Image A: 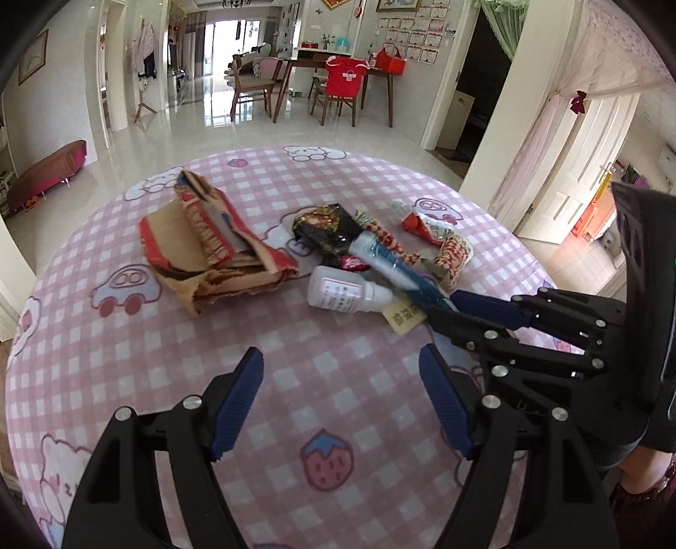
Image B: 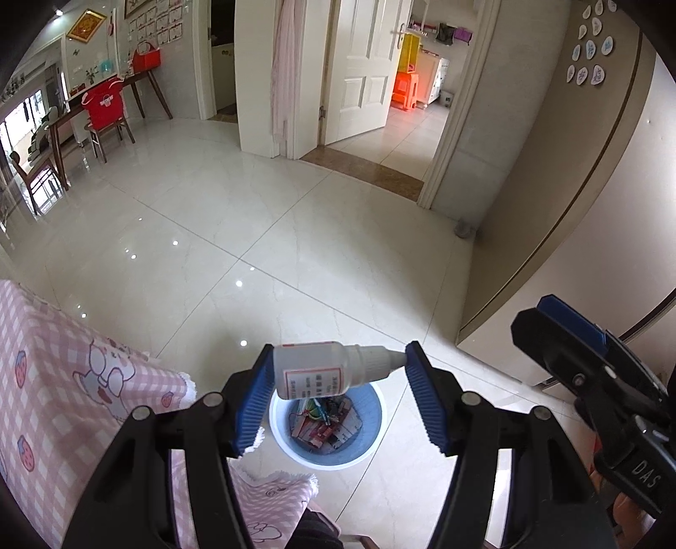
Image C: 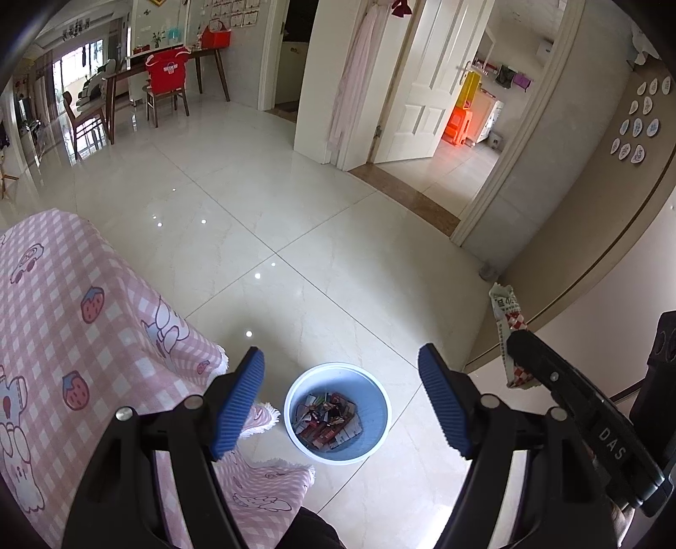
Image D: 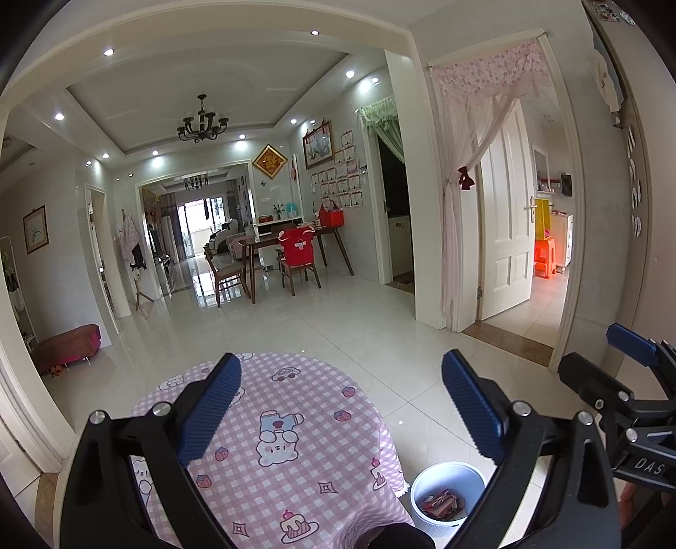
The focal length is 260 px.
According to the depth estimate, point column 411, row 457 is 37.5 inches from the camera.
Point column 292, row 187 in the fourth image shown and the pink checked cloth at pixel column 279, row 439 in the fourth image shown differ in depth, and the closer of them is the pink checked cloth at pixel column 279, row 439 in the fourth image shown.
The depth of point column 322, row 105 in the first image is 104.6 inches.
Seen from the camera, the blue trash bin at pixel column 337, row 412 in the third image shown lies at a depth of 28.8 inches.
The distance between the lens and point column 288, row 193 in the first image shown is 9.1 inches.
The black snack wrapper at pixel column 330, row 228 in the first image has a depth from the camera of 7.2 inches.
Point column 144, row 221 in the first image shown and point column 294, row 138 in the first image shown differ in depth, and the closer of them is point column 144, row 221 in the first image shown.
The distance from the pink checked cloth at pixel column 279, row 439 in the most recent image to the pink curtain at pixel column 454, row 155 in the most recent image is 69.5 inches.
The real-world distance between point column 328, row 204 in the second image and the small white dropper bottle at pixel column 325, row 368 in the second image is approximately 50.1 inches.
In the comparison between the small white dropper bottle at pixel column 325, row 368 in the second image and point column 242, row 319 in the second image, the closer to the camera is the small white dropper bottle at pixel column 325, row 368 in the second image.
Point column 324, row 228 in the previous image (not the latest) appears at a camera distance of 49.5 inches.
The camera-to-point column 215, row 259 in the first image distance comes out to 5.1 inches.
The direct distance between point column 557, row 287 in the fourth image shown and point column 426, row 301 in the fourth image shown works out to 74.3 inches.
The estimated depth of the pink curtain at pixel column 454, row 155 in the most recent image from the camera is 57.3 inches.
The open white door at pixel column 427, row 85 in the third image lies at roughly 54.0 inches from the camera.
